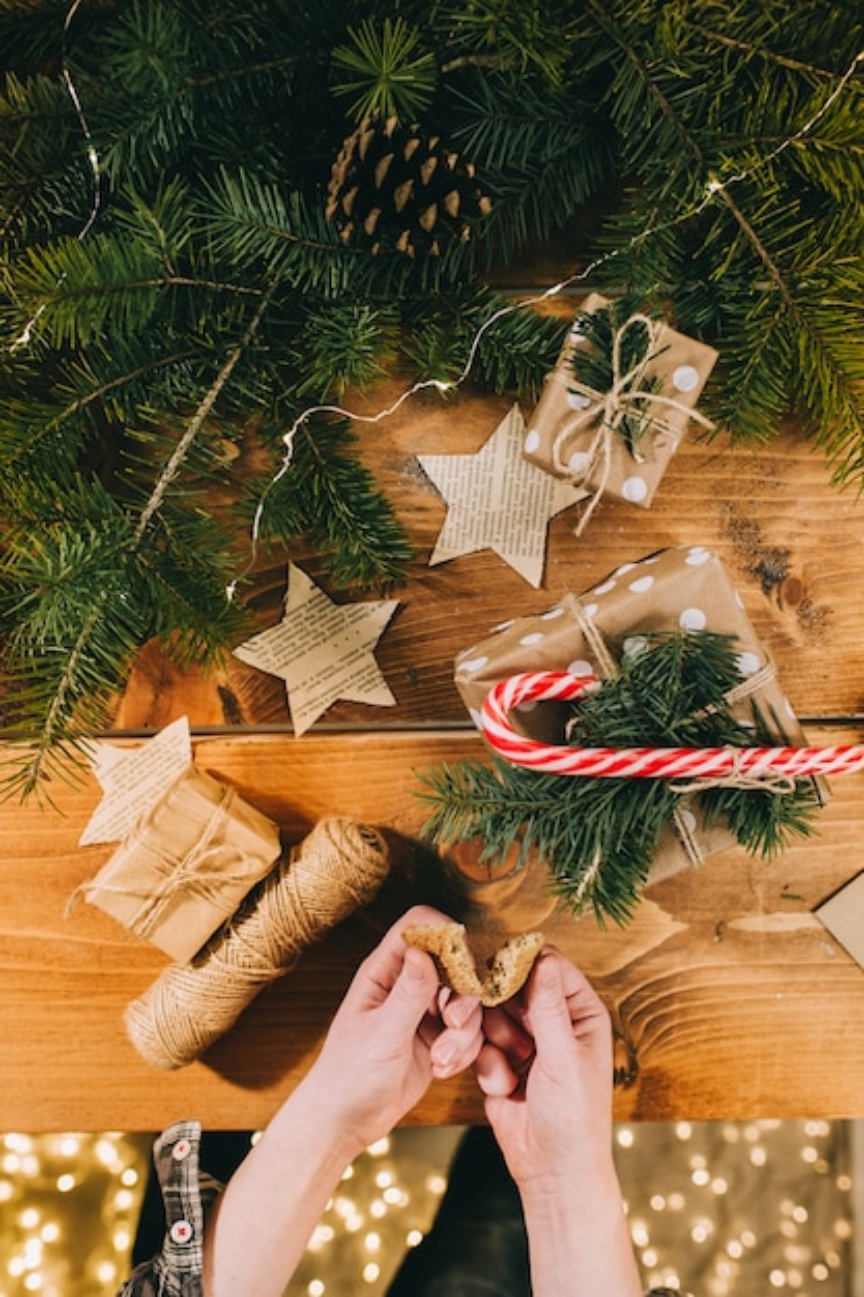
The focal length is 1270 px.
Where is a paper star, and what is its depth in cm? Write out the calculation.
Location: (498, 500)
Endpoints: (481, 448), (533, 585)
Span in pixels = sqrt((533 - 481)^2 + (585 - 448)^2) = 147 px
Real span: about 9.5 cm
Distance = focal length * real span / span in pixels = 1270 * 9.5 / 147 = 82.1 cm
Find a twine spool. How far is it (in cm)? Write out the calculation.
Location: (257, 943)
Endpoints: (139, 1053), (376, 831)
Span in pixels = sqrt((376 - 139)^2 + (1053 - 831)^2) = 325 px
Real span: about 20.1 cm
Distance = focal length * real span / span in pixels = 1270 * 20.1 / 325 = 78.5 cm
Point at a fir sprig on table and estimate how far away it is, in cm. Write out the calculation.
Location: (624, 811)
Endpoints: (438, 844), (773, 719)
Span in pixels = sqrt((773 - 438)^2 + (844 - 719)^2) = 358 px
Real span: about 20.0 cm
Distance = focal length * real span / span in pixels = 1270 * 20.0 / 358 = 70.9 cm
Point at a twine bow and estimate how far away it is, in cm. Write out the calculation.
Location: (616, 413)
Endpoints: (577, 533), (659, 326)
Span in pixels = sqrt((659 - 577)^2 + (533 - 326)^2) = 223 px
Real span: about 13.2 cm
Distance = focal length * real span / span in pixels = 1270 * 13.2 / 223 = 75.2 cm
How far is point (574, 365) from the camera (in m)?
0.75
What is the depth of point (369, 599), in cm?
82.6
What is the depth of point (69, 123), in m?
0.71
